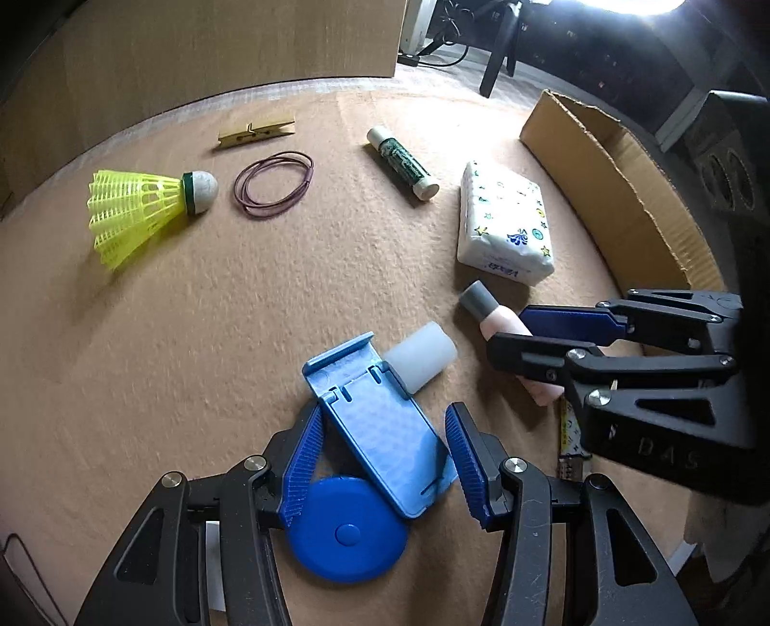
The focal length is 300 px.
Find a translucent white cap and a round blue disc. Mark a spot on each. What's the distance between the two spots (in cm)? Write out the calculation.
Translucent white cap: at (421, 357), depth ≈ 12.7 cm
Round blue disc: at (346, 535), depth ≈ 9.5 cm
Gap in the image plane ≈ 7.5 cm
Depth gap = 12.7 − 9.5 = 3.2 cm
Distance = √(gap in the image plane² + depth gap²) = √(7.5² + 3.2²) = 8.2 cm
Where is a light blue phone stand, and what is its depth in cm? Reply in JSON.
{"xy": [379, 424], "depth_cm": 11.4}
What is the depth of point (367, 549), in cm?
9.4
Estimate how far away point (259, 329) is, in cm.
13.1
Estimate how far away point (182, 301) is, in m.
0.128
